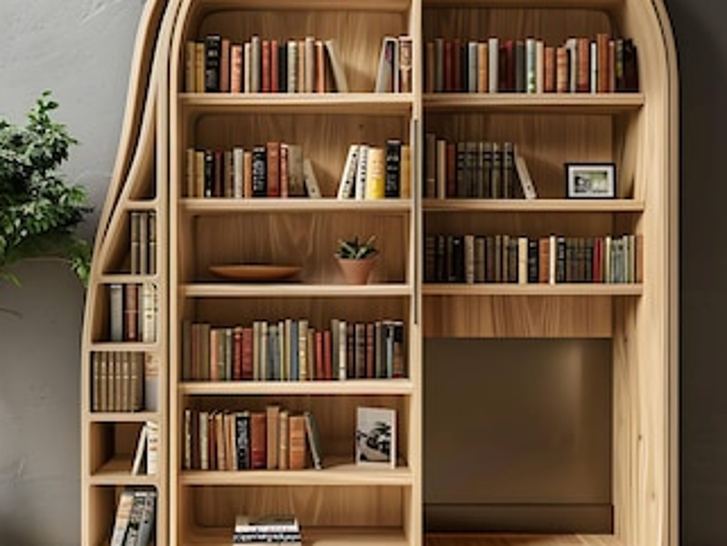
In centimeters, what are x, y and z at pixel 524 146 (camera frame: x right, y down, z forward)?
(59, -47, 435)

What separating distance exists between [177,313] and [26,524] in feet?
3.23

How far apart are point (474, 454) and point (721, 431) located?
2.89ft

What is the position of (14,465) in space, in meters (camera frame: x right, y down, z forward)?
(-1.25, 0.69, 4.18)

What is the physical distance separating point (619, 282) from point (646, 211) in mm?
260

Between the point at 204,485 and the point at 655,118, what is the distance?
2.04 m

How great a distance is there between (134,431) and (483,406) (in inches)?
50.6

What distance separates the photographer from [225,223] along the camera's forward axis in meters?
4.29

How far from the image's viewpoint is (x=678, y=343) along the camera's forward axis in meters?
4.09

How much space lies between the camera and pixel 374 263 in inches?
162

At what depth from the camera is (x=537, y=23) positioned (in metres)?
4.35

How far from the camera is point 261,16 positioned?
14.0 ft

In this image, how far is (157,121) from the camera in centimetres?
395

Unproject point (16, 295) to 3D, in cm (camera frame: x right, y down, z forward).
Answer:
(-125, 8, 417)

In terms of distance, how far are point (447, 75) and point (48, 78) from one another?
1426 mm

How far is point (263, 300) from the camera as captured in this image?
4.32 m

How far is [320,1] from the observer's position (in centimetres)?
411

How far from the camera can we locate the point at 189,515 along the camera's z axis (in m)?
4.25
